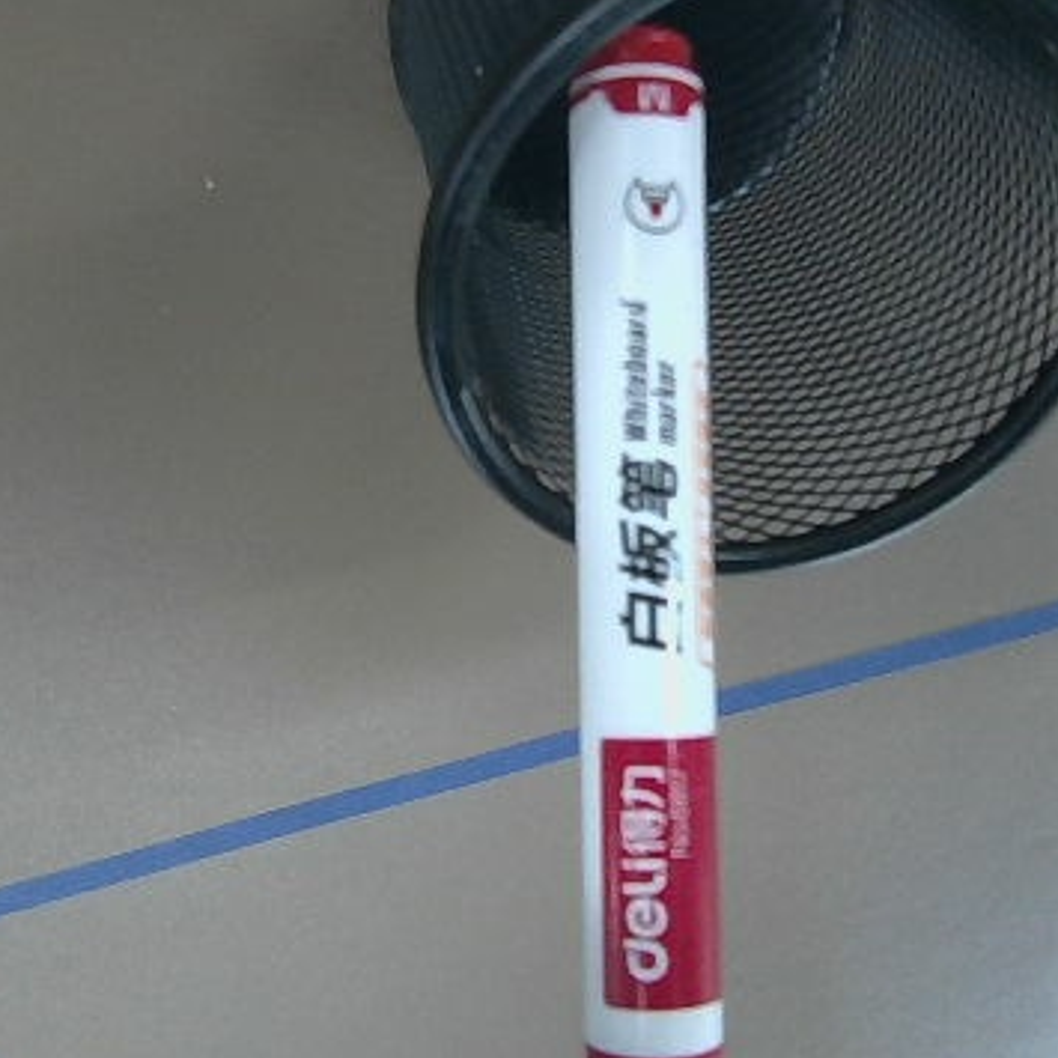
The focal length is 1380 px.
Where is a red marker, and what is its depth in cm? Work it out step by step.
Pixel: (639, 275)
Edge pixels: (579, 607), (710, 604)
Span in the image = sqrt((710 - 579)^2 + (607 - 604)^2) = 131 px
Actual span: about 1.4 cm
Distance from the camera = focal length * actual span / span in the image = 1380 * 1.4 / 131 = 14.7 cm
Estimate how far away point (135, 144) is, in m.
0.258
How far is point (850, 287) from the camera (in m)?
0.241
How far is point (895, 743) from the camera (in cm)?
39.5
